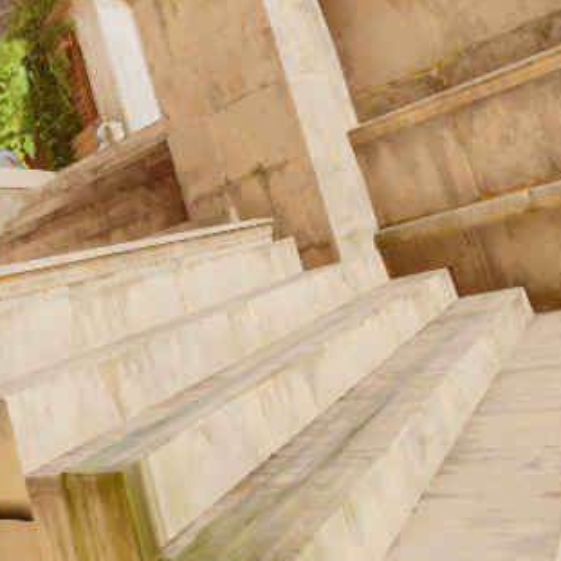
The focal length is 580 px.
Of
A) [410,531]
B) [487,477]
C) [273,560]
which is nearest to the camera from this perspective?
[273,560]

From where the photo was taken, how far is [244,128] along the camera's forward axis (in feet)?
11.5

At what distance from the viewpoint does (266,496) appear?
4.73 ft

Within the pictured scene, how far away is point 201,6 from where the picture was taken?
3476 millimetres

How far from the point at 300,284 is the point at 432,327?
0.66 m

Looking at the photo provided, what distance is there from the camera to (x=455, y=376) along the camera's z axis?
2050 millimetres

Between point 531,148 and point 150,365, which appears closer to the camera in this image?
point 150,365

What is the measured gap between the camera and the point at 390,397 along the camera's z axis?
6.35ft

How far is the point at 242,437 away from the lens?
162 centimetres

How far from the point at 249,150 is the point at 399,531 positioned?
250cm

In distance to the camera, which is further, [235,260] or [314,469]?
[235,260]

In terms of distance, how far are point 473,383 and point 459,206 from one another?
1.49 meters

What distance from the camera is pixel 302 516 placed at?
4.25 feet

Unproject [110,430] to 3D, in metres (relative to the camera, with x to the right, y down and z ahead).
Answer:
(-0.48, 0.41, 1.68)

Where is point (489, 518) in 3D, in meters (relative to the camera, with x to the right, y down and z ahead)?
(0.47, 0.52, 1.43)

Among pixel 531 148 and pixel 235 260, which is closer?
pixel 235 260

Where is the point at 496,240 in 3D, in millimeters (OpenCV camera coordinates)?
(1209, -247, 3338)

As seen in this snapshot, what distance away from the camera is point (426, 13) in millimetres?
3432

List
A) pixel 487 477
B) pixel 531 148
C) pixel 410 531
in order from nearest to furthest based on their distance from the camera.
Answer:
pixel 410 531
pixel 487 477
pixel 531 148

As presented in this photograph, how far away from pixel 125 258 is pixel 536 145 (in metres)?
2.24

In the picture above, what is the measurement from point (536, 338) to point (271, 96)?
75.2 inches

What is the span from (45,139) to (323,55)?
11650 mm

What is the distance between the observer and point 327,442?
1.69 meters
